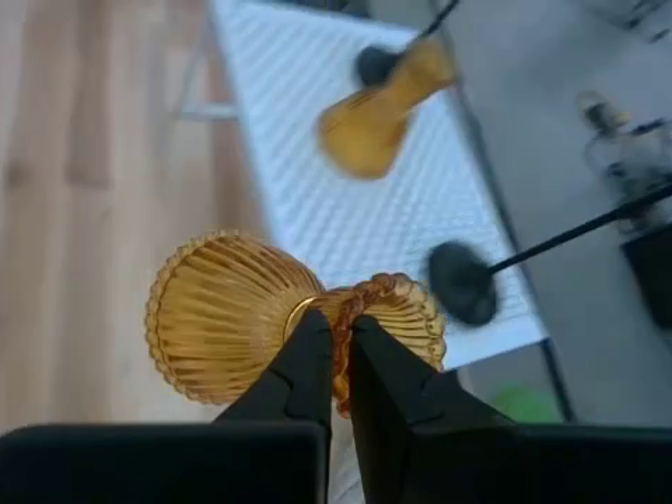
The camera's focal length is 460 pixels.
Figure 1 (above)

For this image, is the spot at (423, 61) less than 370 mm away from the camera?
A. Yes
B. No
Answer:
A
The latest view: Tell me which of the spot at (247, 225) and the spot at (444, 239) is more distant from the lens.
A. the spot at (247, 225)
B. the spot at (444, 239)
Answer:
A
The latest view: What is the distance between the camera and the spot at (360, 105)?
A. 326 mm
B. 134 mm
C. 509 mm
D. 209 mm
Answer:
A
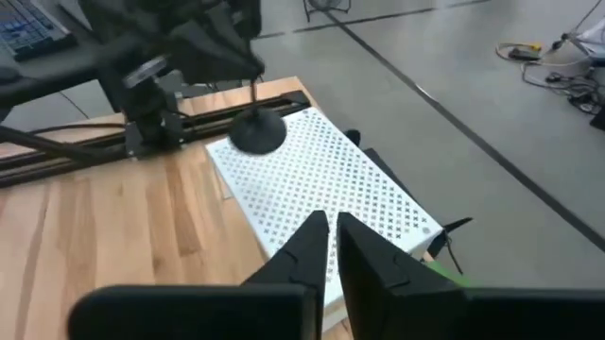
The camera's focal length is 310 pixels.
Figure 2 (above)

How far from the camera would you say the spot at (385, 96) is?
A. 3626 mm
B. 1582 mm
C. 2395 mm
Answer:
C
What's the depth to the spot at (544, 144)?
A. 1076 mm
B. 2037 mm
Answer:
B
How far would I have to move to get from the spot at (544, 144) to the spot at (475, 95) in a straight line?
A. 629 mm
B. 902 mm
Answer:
A
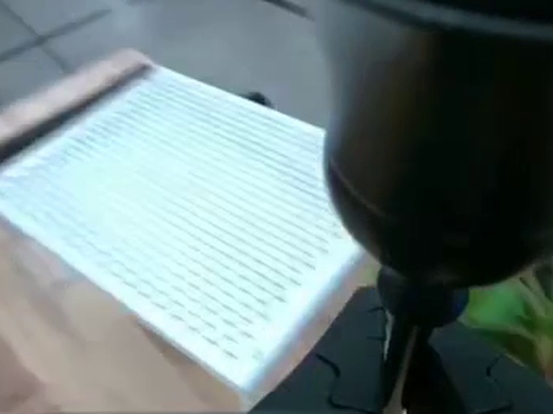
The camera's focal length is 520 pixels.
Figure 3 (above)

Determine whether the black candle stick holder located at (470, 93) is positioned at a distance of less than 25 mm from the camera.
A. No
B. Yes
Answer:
A
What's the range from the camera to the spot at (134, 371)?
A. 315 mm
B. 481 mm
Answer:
B
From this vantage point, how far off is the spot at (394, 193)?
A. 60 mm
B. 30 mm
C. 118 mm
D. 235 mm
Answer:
A
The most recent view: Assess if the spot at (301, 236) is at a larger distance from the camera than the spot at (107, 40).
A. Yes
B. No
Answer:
B
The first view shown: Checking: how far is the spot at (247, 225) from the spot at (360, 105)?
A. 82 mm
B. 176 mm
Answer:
B
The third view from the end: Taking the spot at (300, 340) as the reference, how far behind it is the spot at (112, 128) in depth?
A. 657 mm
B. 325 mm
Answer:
B
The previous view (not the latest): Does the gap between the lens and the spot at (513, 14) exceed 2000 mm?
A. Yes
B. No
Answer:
A
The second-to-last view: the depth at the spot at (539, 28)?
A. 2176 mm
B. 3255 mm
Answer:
B
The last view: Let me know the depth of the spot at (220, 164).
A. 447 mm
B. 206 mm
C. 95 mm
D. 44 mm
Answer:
A
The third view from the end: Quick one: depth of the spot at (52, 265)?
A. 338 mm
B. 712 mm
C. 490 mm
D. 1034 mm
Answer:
A
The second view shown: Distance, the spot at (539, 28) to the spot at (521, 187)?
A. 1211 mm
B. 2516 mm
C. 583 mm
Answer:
B
